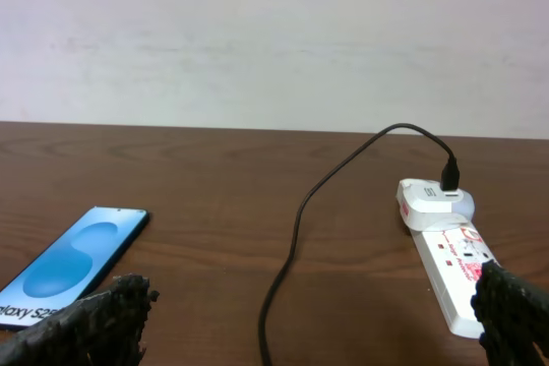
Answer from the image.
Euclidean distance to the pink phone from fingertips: no pink phone in this image
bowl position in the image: not found
